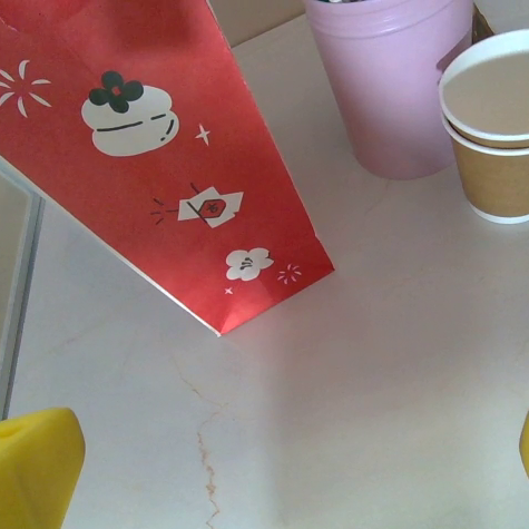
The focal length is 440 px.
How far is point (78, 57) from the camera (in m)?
0.167
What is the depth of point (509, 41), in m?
0.266
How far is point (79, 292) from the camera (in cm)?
44.0
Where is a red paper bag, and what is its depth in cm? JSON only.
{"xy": [148, 145], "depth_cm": 20.6}
